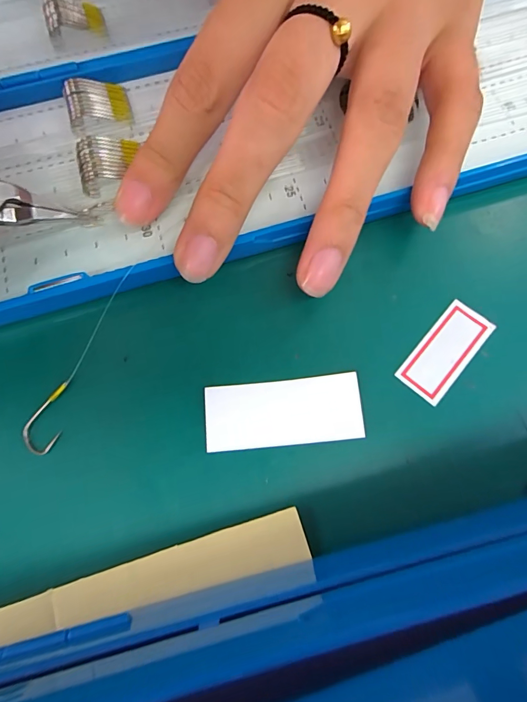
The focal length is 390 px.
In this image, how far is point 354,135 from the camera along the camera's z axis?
0.11 metres

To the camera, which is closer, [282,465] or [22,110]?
[282,465]

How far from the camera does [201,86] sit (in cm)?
11.6

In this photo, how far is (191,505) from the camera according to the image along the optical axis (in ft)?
0.36

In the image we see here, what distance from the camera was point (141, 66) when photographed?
0.15 m

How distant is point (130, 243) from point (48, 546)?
0.309 feet

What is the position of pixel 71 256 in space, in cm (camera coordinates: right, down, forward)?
(-6.4, -3.1, 12.8)

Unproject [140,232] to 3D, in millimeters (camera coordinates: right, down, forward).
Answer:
(-41, -40, 130)

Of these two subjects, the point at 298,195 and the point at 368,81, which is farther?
the point at 298,195

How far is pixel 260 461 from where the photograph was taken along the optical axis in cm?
11.2

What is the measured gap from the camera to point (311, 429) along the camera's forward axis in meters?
0.12

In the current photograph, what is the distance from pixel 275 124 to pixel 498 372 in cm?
9.9

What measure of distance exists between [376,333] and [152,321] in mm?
72

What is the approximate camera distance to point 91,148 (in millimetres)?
131

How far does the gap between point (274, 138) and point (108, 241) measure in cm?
6.4

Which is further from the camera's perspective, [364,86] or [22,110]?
[22,110]

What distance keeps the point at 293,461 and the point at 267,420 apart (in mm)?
14

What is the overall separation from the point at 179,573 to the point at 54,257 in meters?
0.10

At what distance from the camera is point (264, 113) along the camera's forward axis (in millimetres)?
101

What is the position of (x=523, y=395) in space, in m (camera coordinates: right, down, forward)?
(0.079, 0.014, 0.119)

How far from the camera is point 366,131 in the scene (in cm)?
10.6
